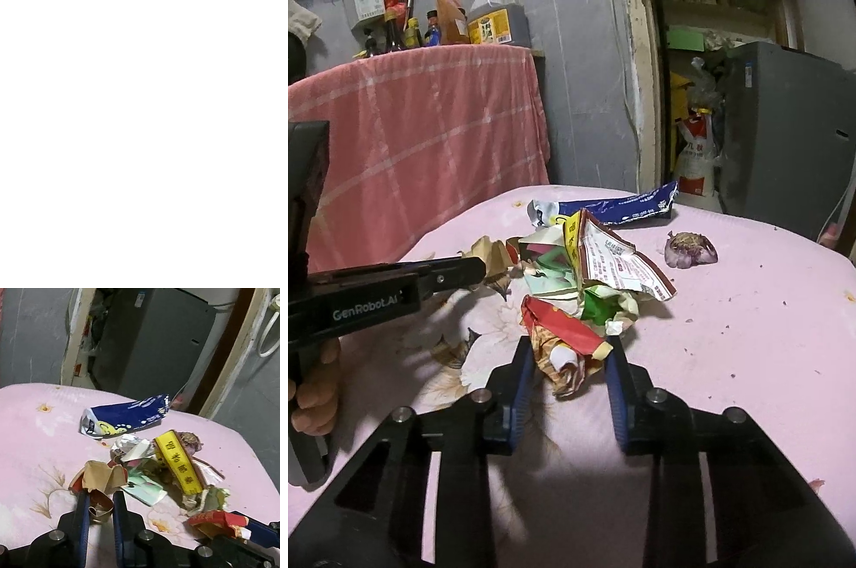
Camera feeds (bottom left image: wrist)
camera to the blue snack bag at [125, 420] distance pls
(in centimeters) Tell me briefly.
The camera sees the blue snack bag at [125, 420] at a depth of 22.7 cm.
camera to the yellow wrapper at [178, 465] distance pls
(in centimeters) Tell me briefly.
The camera sees the yellow wrapper at [178, 465] at a depth of 15.8 cm.
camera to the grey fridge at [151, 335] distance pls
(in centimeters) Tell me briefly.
The camera sees the grey fridge at [151, 335] at a depth of 95.4 cm.
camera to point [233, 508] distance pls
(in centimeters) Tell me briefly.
The camera sees point [233, 508] at a depth of 18.7 cm.
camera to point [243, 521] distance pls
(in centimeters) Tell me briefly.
The camera sees point [243, 521] at a depth of 12.7 cm.
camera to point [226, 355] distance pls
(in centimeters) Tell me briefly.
The camera sees point [226, 355] at a depth of 83.6 cm.
